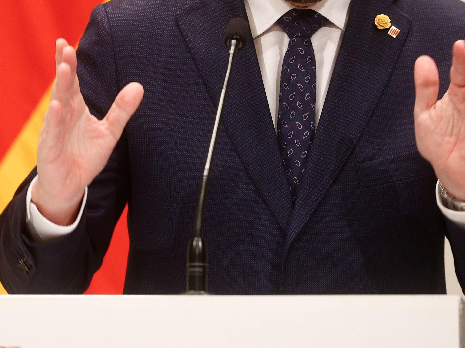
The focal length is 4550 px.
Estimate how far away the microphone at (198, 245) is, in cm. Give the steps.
Edge pixels: (239, 17), (192, 293)
Actual span across the view ≈ 26.0 cm
Span in the image = √((239 − 192)² + (293 − 17)²) = 280 px
Distance = focal length × actual span / span in the image = 4550 × 26.0 / 280 = 422.5 cm
